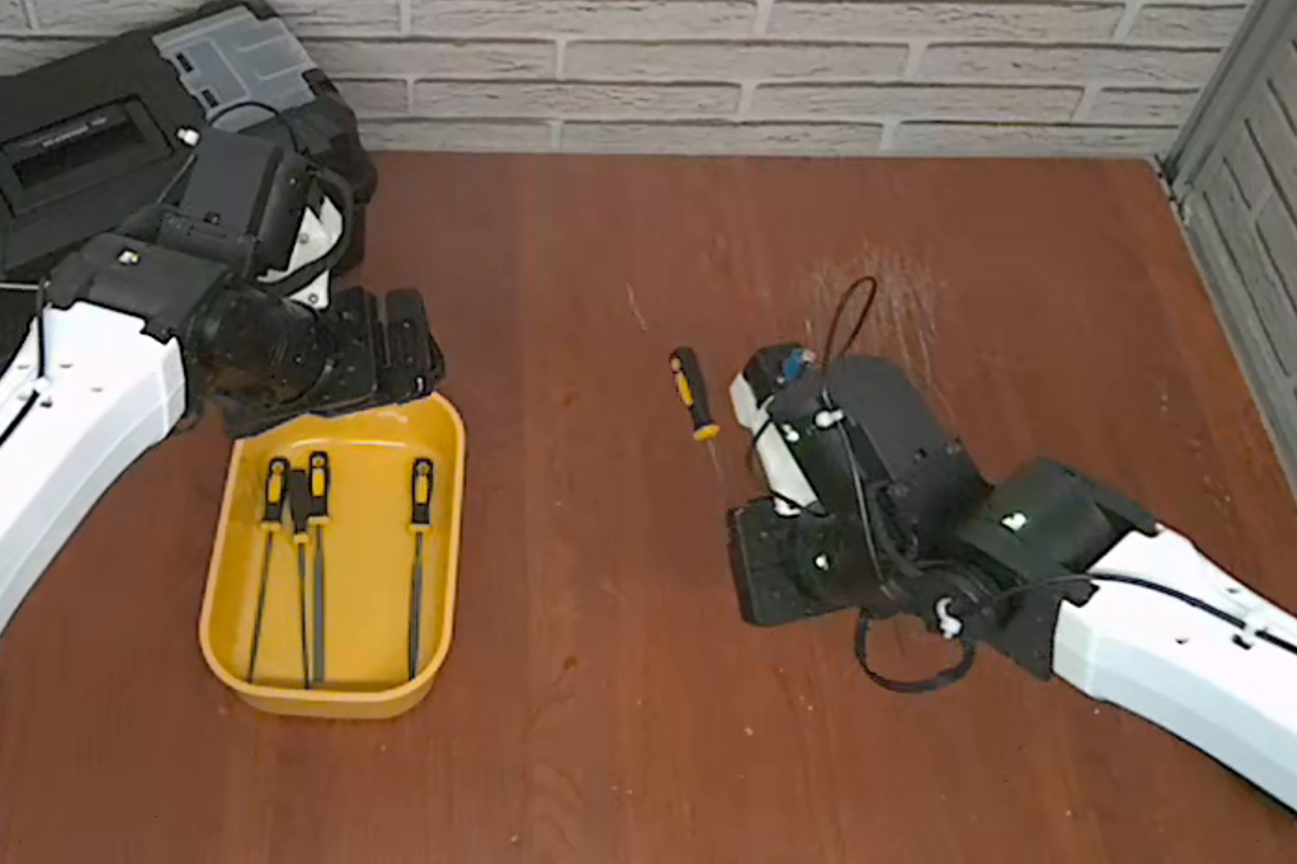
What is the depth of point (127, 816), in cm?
86.2
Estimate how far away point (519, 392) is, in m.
1.081
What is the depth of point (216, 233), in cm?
66.7
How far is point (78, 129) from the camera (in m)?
1.007
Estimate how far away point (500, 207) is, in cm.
121.0
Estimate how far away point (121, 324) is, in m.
0.583
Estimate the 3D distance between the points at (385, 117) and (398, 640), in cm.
51.0
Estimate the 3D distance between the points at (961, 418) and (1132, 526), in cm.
51.4
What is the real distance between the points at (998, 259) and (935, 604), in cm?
65.6
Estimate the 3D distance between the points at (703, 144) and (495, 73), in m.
0.208
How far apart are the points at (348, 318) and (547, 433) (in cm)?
32.2
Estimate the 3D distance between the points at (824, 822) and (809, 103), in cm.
63.8
